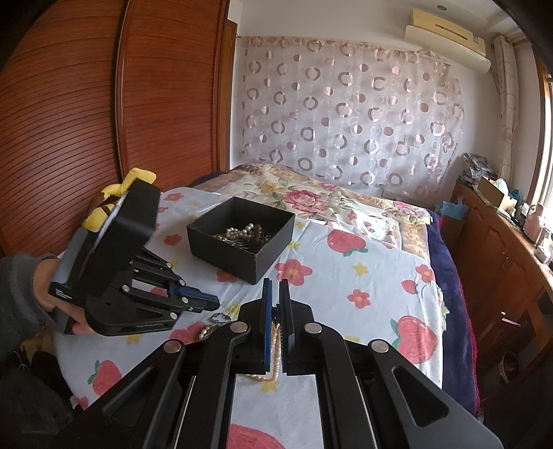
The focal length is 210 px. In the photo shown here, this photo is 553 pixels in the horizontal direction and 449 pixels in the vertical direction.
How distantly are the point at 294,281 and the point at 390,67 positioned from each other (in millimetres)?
2086

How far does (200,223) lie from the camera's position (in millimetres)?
331

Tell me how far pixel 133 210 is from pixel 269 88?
2240 mm

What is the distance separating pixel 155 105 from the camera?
78.2 cm

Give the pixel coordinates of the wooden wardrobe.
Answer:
(86,103)

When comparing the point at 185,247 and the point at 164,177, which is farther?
the point at 164,177

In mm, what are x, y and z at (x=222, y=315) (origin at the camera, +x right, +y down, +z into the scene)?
(-65, 101, 244)

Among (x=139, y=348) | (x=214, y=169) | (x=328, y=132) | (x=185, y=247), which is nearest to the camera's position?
(x=139, y=348)

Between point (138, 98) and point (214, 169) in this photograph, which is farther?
point (214, 169)

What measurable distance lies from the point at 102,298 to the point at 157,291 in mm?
146

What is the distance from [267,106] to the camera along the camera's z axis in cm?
192.8

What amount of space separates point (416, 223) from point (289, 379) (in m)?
1.153

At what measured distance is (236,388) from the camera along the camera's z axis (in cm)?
16.8

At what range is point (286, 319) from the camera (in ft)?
0.284

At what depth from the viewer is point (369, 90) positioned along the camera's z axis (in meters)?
1.471

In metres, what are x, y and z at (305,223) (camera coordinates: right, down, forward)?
(0.062, -0.020, 0.440)

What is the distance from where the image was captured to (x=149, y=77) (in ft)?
2.183

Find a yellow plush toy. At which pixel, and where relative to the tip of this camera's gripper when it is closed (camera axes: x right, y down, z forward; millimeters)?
(117, 193), offset (-598, -186, 501)

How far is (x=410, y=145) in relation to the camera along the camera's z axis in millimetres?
1564
